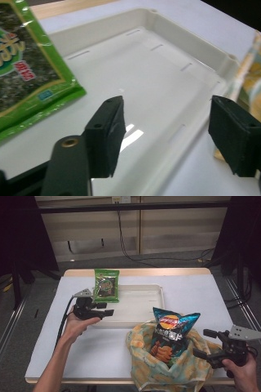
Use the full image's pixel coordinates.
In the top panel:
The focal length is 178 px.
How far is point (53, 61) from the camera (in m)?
0.190
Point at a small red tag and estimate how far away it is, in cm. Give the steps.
Location: (23, 71)
Endpoints: (18, 62), (30, 79)
Apparent span = √((30 - 18)² + (79 - 62)²) = 21 px
Physical span ≈ 2.0 cm
Distance = focal length × physical span / apparent span = 178 × 2.0 / 21 = 17.0 cm
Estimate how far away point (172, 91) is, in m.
0.248
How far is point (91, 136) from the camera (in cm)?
6.9
